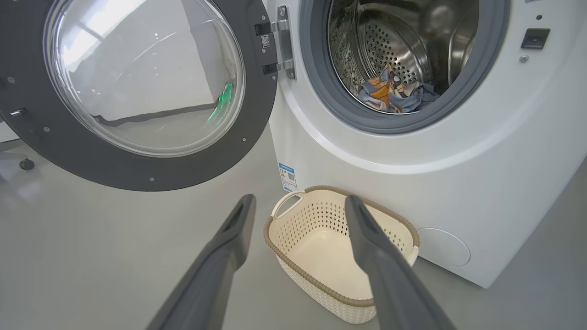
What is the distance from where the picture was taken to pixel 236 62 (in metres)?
0.415

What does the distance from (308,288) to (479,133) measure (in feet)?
1.216

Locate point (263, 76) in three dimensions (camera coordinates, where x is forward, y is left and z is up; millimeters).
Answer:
(461, 60, 180)

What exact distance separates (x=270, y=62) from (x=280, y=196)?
17.35 inches

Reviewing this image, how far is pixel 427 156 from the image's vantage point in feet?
1.277

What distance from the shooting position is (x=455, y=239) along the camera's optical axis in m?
0.413

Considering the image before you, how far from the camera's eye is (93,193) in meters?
0.928

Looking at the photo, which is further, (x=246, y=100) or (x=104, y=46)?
(x=246, y=100)

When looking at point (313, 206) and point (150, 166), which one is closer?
point (150, 166)

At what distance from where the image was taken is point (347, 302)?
1.044 feet

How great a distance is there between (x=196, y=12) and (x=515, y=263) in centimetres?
79.5

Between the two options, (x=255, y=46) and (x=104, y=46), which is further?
(x=255, y=46)

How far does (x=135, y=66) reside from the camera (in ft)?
1.148

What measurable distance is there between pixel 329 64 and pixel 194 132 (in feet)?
1.036

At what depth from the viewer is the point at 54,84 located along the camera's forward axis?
0.989ft

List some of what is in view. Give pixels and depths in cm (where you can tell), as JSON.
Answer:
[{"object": "clothes", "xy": [389, 92], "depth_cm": 50.1}, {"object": "basket", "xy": [321, 215], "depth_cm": 60.0}, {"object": "castor", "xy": [26, 163]}]

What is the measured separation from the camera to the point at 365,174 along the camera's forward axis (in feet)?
1.588

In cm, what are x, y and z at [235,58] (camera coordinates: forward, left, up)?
(41.1, 10.6, 19.3)
